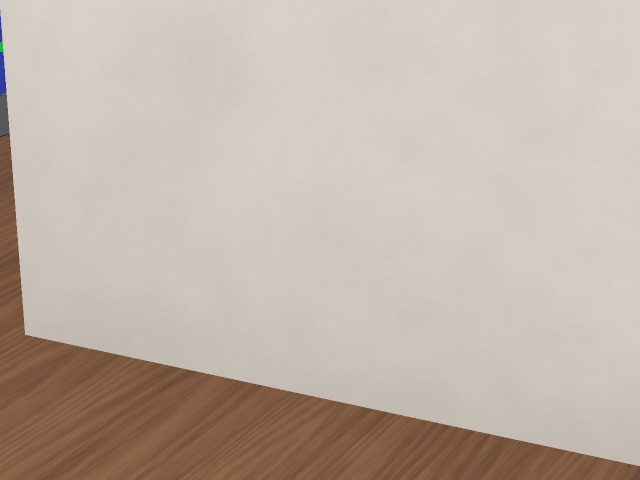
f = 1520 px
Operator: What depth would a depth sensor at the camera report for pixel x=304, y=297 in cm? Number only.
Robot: 55.0
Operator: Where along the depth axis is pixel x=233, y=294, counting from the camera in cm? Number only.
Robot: 56.2
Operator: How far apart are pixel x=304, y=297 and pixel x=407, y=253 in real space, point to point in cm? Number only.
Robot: 4.6
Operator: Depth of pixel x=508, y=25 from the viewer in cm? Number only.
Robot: 48.3
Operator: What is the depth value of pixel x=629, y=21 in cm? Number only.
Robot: 46.6
